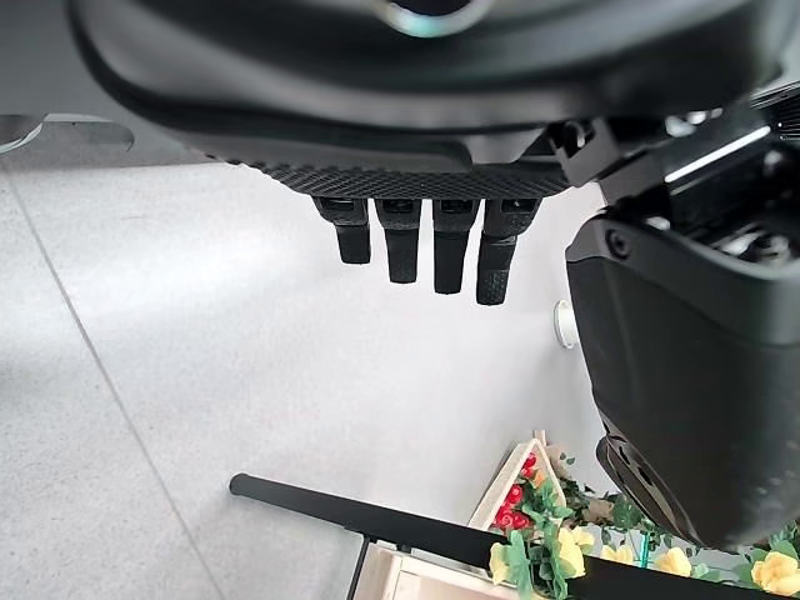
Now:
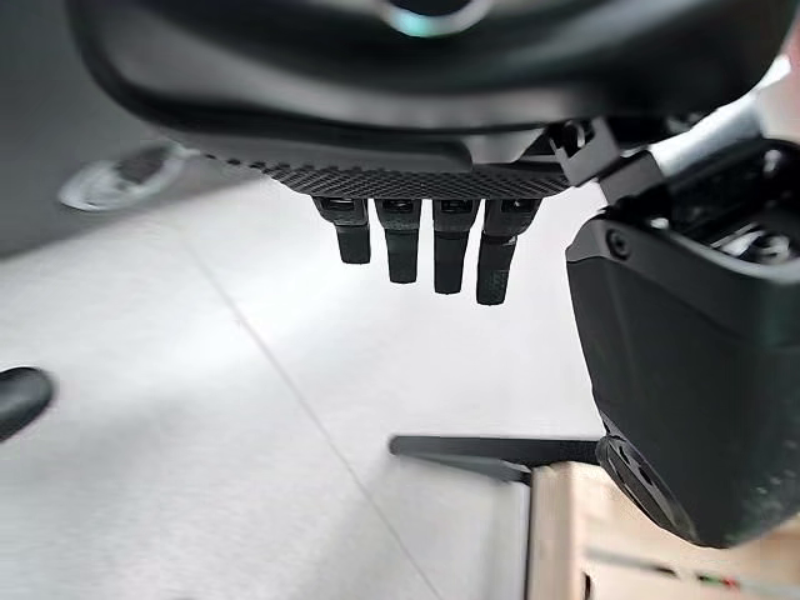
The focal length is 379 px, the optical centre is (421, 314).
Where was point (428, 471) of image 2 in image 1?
[270, 515]
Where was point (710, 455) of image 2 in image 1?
on the gripper
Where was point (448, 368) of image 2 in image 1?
[319, 405]
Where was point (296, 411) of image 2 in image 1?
[123, 437]
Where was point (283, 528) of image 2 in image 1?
[74, 571]
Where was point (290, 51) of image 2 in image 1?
on the gripper
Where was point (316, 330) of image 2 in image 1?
[174, 347]
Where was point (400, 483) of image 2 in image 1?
[235, 526]
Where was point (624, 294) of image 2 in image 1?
on the gripper
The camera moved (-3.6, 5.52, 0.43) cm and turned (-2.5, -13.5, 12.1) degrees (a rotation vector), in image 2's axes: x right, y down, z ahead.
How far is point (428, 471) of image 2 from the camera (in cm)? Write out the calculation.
In image 1: (270, 515)
Lens distortion: small
Corrected for the turn = (270, 515) rotated by (2.5, 13.5, -12.1) degrees = (407, 501)
Disparity in y = 501 - 471 = 30 px
Pixels from centre = 501 - 314 = 187 px
Depth = (focal length * move down - pixels from centre * move ahead) / disparity = (379 * 5.52 - 187 * 0.43) / 30 = (2092.08 - 80.41) / 30 = 2011.67 / 30 = 67.1 cm
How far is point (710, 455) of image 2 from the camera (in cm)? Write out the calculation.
In image 1: it moves with the camera, so can't triangulate
Depth: about 6.3 cm
